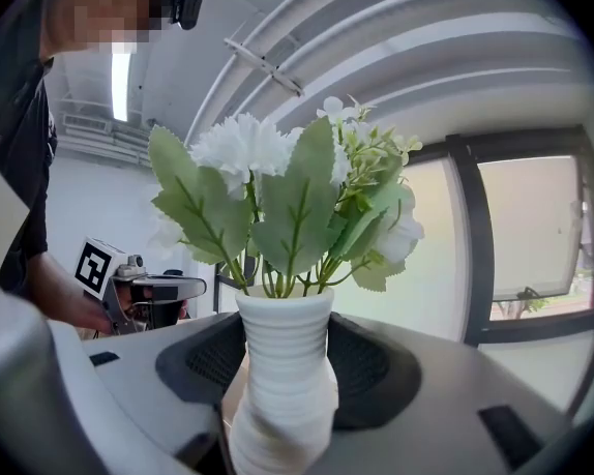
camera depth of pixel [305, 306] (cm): 7.0
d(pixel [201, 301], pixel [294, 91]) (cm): 240.4
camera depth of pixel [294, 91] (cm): 57.5
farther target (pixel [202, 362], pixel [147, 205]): pixel [147, 205]
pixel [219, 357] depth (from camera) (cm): 6.0
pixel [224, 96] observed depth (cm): 57.4
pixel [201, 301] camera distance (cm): 184.7
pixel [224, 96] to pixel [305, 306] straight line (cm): 96.3
